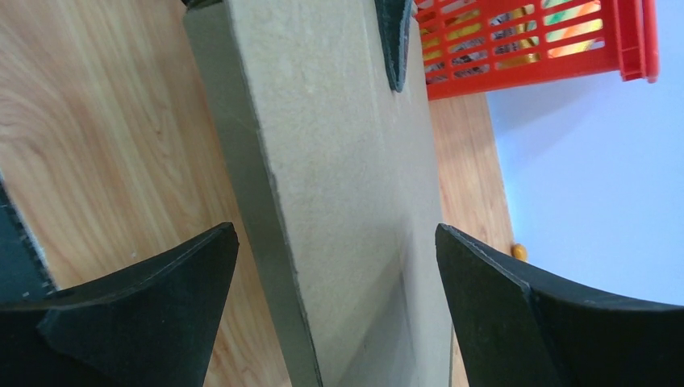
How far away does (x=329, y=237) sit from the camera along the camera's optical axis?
0.328 feet

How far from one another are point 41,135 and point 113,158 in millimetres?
34

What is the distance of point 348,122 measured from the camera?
0.115m

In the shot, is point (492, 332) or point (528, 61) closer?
point (492, 332)

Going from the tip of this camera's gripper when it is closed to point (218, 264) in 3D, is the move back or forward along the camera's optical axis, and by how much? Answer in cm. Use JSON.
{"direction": "back", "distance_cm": 2.6}

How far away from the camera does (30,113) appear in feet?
0.584

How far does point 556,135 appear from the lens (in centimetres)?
64.9

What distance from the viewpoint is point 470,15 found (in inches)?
14.65

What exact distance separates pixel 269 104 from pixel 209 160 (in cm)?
18.7

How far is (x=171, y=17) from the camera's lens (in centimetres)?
23.6

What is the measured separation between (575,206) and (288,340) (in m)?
0.745

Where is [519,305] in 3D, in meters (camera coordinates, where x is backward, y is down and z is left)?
(-0.079, 0.026, -0.042)

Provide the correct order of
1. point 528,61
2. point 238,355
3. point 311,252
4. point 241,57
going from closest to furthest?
point 241,57 < point 311,252 < point 238,355 < point 528,61

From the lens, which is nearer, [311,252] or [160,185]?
[311,252]

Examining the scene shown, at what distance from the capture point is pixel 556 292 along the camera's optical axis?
0.074m

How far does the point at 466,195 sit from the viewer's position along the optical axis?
0.577 meters

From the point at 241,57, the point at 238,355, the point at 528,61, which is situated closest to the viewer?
the point at 241,57

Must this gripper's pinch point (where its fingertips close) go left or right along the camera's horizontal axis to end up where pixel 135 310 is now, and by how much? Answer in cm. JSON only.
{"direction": "left", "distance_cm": 3.8}

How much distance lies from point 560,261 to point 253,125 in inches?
32.35

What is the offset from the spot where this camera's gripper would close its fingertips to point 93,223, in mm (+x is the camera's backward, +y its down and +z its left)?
(-45, 0, 133)

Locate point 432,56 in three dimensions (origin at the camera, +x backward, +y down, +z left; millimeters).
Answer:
(-415, -162, -113)

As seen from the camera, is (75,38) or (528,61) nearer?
(75,38)

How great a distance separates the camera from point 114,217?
0.202 m

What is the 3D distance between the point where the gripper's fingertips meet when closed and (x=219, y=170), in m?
0.136

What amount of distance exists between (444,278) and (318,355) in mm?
66

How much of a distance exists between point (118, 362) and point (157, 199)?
170mm

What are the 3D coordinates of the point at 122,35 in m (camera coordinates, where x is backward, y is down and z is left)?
(-0.213, -0.097, 0.134)
